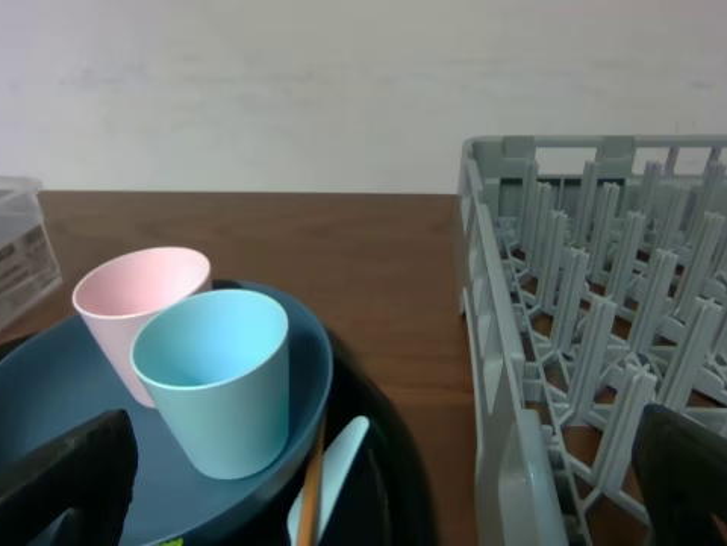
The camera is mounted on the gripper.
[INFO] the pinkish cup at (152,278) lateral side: Left.
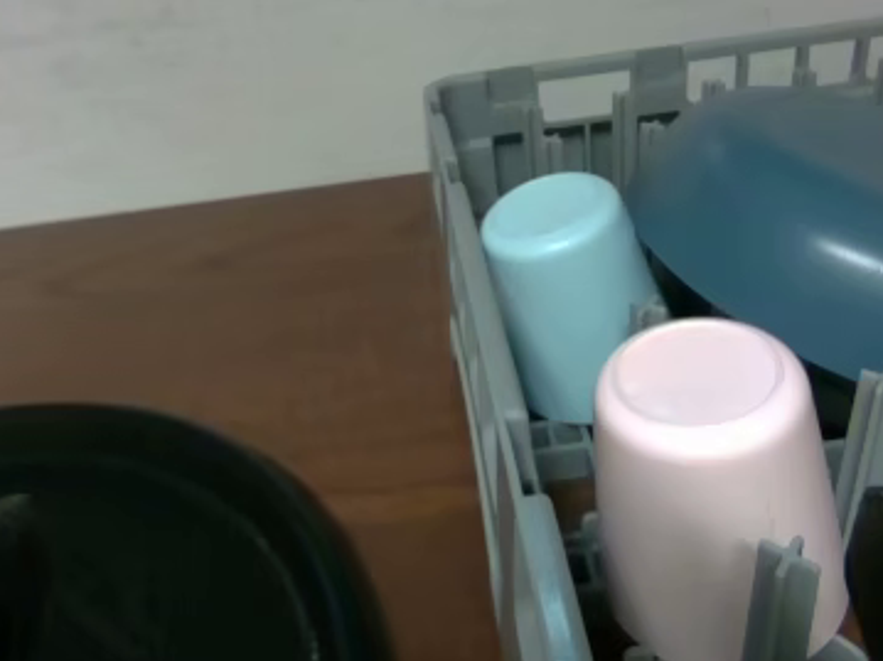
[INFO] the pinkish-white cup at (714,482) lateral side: Right.
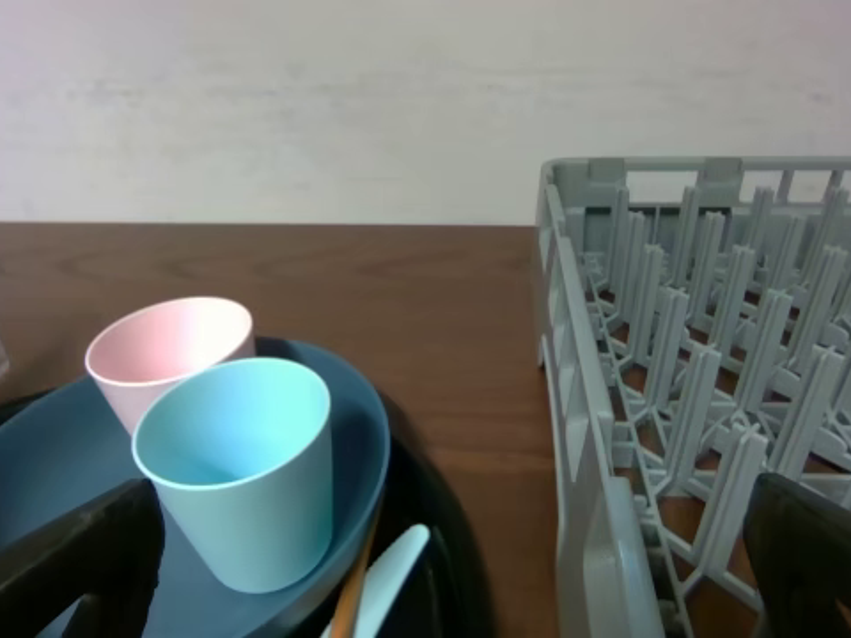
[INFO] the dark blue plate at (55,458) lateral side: Left.
